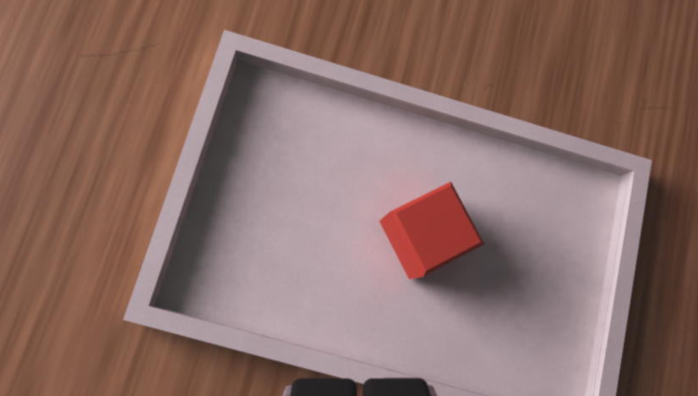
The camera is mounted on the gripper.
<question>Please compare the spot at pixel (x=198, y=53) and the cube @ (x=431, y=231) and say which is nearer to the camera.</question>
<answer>The cube @ (x=431, y=231).</answer>
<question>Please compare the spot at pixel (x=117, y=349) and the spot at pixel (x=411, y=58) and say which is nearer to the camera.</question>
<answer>The spot at pixel (x=117, y=349).</answer>
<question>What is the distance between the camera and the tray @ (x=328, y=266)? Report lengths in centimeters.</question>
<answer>18.2 centimeters.</answer>
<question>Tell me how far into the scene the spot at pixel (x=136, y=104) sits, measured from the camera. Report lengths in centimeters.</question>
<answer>18.8 centimeters.</answer>
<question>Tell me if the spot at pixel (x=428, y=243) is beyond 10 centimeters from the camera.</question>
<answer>Yes.</answer>
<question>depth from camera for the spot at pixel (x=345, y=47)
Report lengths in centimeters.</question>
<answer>20.1 centimeters.</answer>
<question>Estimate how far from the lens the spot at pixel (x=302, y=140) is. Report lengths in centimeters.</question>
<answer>18.9 centimeters.</answer>
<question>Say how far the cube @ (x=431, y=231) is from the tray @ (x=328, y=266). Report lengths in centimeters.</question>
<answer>3.8 centimeters.</answer>
